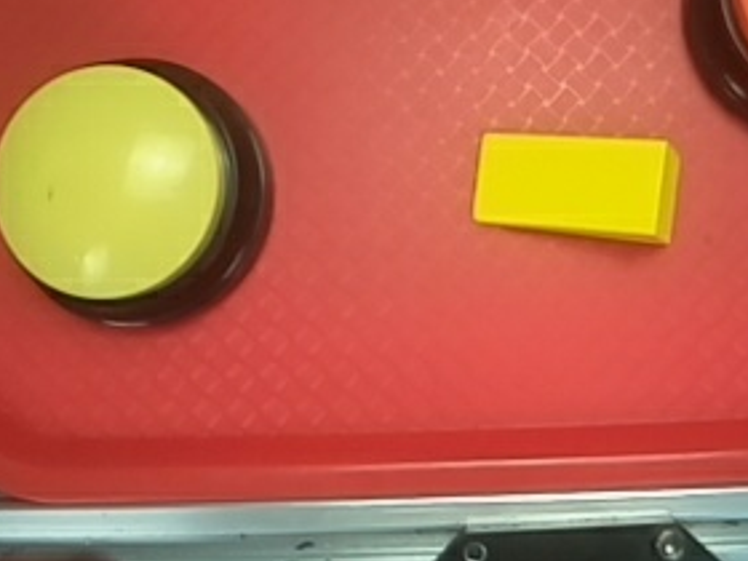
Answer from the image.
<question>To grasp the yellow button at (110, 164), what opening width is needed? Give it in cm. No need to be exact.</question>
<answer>7</answer>
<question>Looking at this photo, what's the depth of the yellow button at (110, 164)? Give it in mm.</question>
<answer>255</answer>
